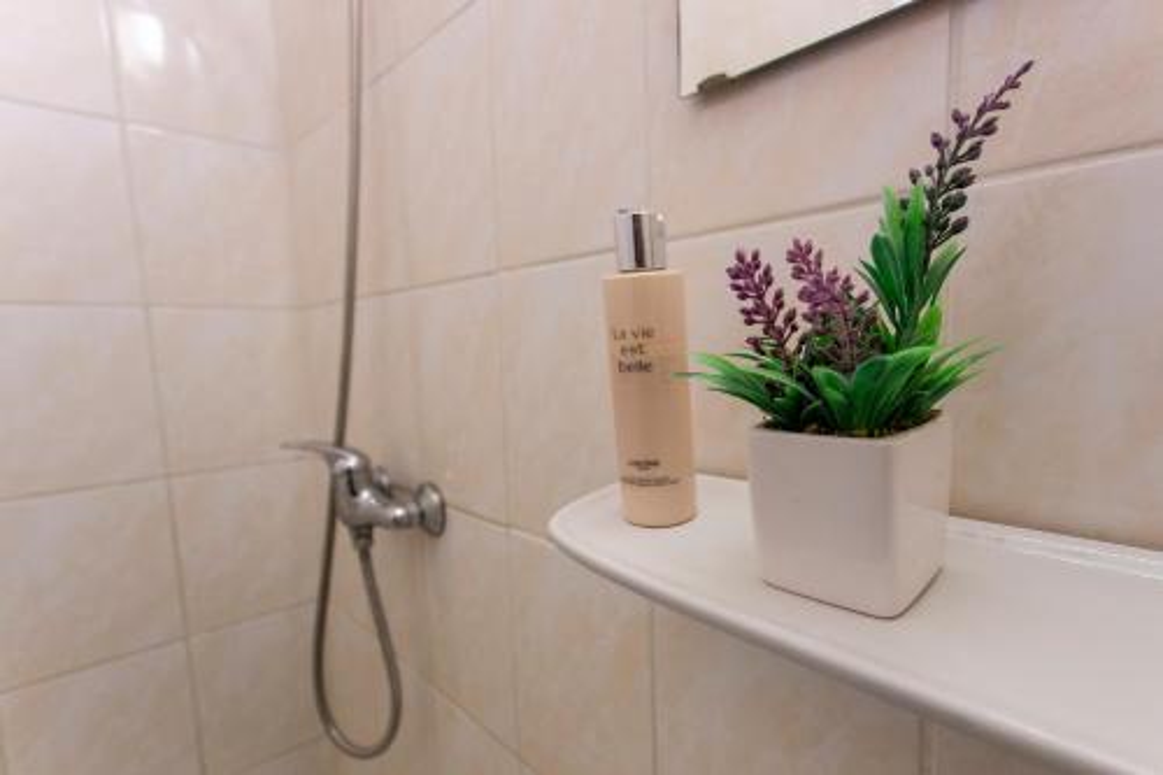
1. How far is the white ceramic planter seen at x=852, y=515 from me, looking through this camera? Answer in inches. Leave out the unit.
12
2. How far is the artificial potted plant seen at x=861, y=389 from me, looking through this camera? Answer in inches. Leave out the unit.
12
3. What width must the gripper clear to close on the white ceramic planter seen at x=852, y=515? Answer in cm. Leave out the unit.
8
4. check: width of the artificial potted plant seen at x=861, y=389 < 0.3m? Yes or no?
Yes.
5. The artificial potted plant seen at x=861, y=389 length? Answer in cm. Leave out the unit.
26
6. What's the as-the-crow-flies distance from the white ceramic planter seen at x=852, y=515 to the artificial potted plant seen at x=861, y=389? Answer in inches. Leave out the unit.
2
